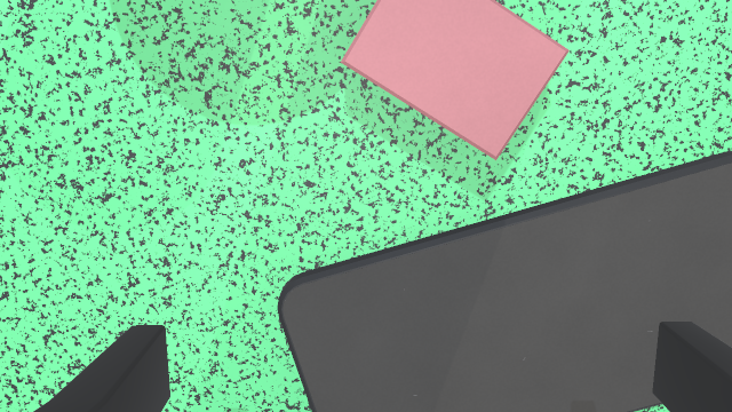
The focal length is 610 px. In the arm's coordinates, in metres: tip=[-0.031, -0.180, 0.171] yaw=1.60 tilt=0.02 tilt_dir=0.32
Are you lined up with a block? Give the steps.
Block: pixel (458, 64)
Going straight down, the gripper lands at: (391, 251)
Error right in the picture ≈ 0.016 m
Error up in the picture ≈ 0.058 m
Picture right, in the arm's axes = (cos(yaw), sin(yaw)) = (cos(1.60), sin(1.60)) = (-0.029, 1.000)
Picture up, in the arm's axes = (-sin(yaw), cos(yaw)) = (-1.000, -0.029)
Move = error right × picture right + error up × picture up = 0.016 × (-0.029, 1.000) + 0.058 × (-1.000, -0.029) = (-0.058, 0.014) m
Goal = tip + move = (-0.031, -0.180) + (-0.058, 0.014) = (-0.089, -0.166) m
Distance to move = √((-0.058)² + 0.014²) = 0.060 m
Lined up (within 0.02 m)? 0.060 ≥ 0.02, so no
